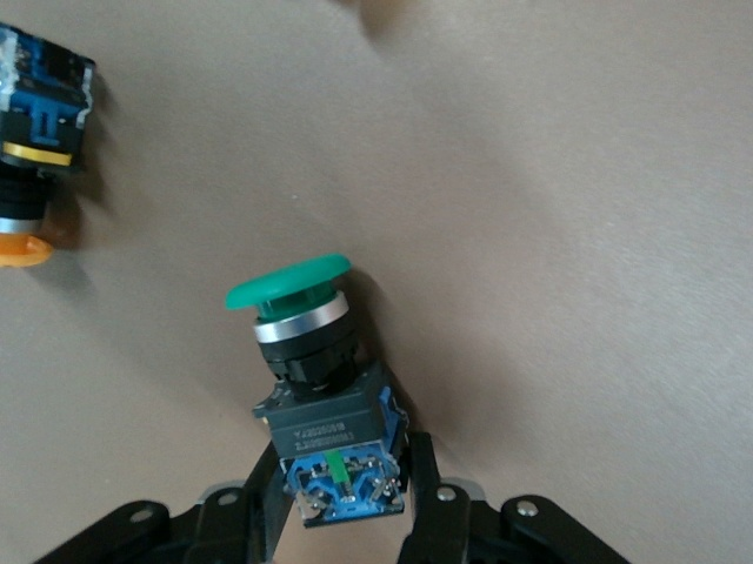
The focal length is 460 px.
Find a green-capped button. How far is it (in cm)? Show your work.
Location: (297, 288)
Endpoints: (245, 307), (347, 270)
Size in the image = √((347 - 245)² + (307 - 270)²) = 109 px
Physical size ≈ 3.1 cm
Distance from the camera = focal length · physical size / size in the image = 460 · 3.1 / 109 = 13.1 cm
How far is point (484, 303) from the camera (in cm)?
14.2
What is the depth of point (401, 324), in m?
0.15
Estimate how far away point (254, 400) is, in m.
0.17
